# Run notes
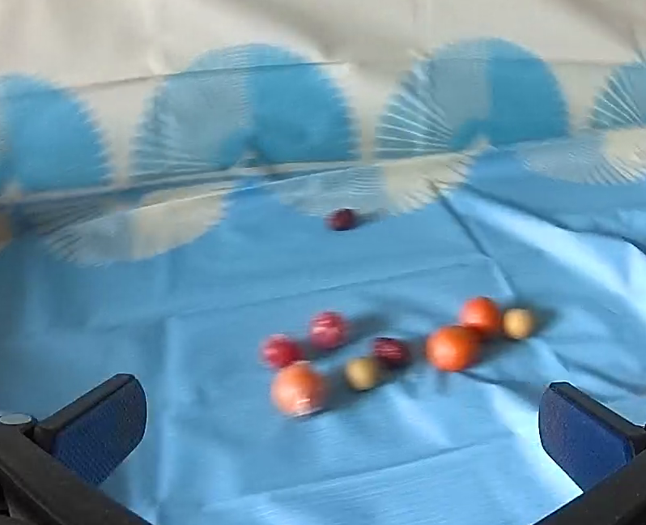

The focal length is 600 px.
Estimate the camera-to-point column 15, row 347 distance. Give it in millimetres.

Looks like 521 millimetres.

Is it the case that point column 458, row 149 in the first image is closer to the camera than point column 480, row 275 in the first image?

no

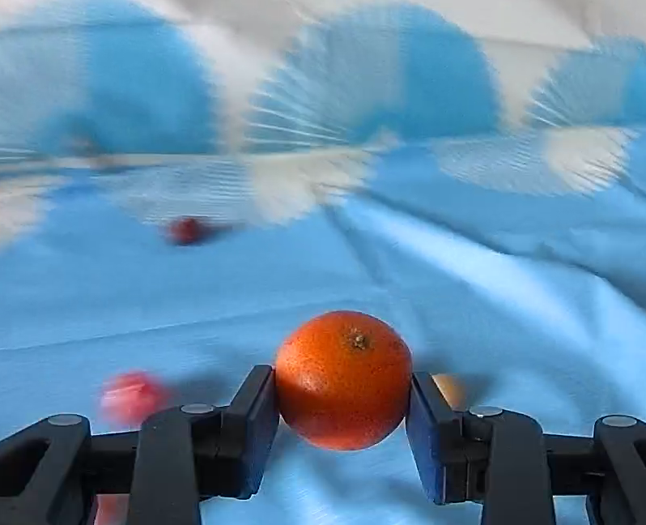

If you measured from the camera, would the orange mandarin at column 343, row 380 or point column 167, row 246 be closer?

The orange mandarin at column 343, row 380 is closest.

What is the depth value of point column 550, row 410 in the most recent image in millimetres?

Point column 550, row 410 in the most recent image sits about 306 millimetres away.

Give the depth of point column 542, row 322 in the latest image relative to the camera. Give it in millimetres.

The depth is 365 millimetres.

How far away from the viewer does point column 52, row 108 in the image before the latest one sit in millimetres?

I'd say 655 millimetres.

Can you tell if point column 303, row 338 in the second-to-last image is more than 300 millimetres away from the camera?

yes

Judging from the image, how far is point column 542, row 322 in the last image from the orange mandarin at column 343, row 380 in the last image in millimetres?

Estimated: 277 millimetres.

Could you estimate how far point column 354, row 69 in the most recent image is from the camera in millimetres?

Somewhere near 549 millimetres.

